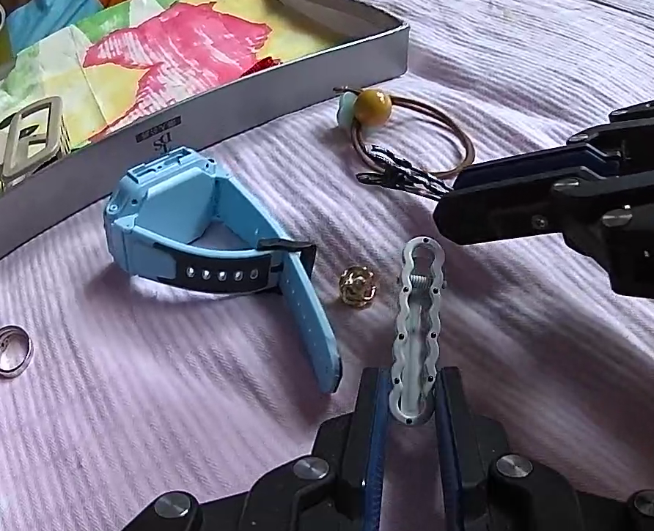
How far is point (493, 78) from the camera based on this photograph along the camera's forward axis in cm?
23.0

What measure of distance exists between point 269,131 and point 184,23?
0.212 metres

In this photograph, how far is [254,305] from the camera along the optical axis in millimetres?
157

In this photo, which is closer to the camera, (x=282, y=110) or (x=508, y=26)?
(x=282, y=110)

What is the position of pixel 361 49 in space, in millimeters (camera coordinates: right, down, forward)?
(16, -120, 232)

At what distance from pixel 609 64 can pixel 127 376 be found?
29.7 centimetres

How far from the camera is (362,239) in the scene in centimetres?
17.2

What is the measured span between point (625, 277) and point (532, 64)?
0.666ft

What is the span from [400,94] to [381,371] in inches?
6.71

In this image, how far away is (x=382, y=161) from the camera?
0.191m

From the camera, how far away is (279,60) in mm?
288

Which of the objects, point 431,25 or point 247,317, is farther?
point 431,25

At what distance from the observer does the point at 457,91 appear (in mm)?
237

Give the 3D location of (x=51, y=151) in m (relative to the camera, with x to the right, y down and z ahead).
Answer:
(-0.135, -0.053, 0.184)

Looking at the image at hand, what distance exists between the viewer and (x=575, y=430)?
0.115m

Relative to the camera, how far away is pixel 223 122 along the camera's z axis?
0.215m

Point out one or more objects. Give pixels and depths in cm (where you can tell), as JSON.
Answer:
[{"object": "lilac bedspread", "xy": [564, 50], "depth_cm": 23.5}, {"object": "blue smartwatch", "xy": [212, 226], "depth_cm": 18.6}, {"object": "silver ring", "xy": [10, 351]}, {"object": "white wavy hair clip", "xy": [417, 329], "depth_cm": 12.6}, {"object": "gold charm", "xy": [358, 286], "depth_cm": 15.8}]
